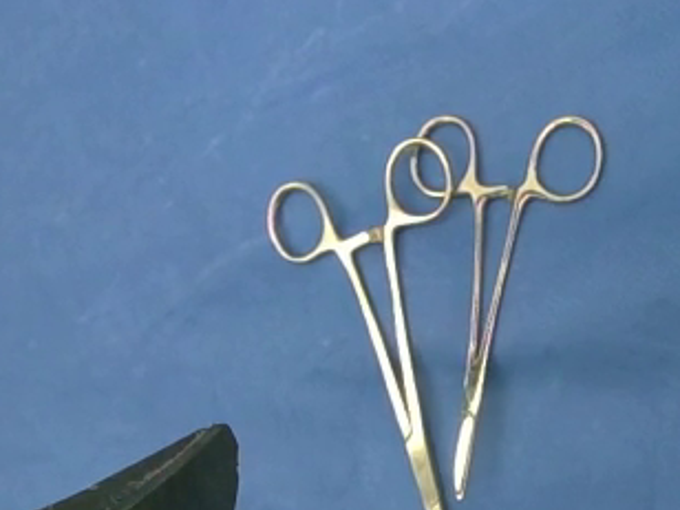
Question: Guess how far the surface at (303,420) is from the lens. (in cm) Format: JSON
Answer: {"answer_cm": 30.7}

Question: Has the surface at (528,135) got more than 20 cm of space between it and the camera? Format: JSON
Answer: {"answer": true}

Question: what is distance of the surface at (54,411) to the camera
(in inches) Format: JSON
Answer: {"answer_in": 13.9}

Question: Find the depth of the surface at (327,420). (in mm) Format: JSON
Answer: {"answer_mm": 303}

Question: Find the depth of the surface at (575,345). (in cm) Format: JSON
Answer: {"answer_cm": 26.9}

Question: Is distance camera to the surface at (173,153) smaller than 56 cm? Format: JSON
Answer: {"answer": true}

